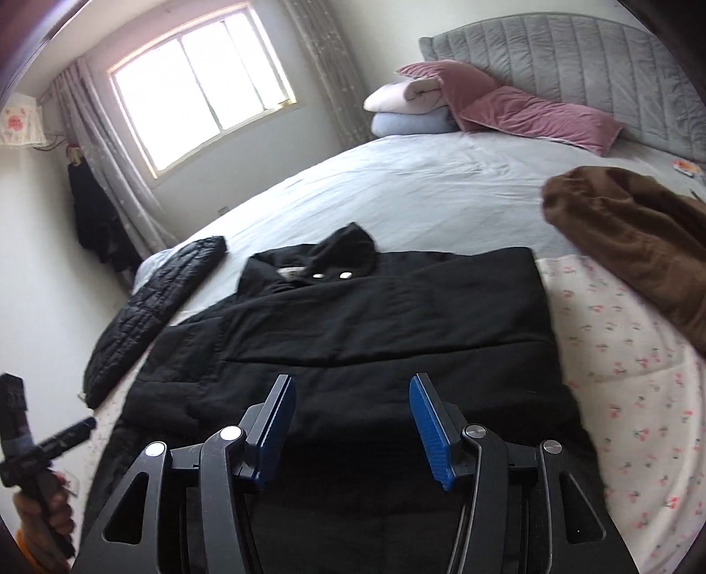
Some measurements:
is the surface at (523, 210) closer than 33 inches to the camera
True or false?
True.
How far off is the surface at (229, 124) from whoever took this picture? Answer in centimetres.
Around 173.4 centimetres.
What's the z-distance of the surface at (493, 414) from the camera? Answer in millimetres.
Around 154 millimetres.
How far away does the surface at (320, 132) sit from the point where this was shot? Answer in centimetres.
Around 204.4 centimetres.
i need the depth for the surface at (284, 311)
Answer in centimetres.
Around 30.0 centimetres.
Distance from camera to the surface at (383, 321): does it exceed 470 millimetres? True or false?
False.
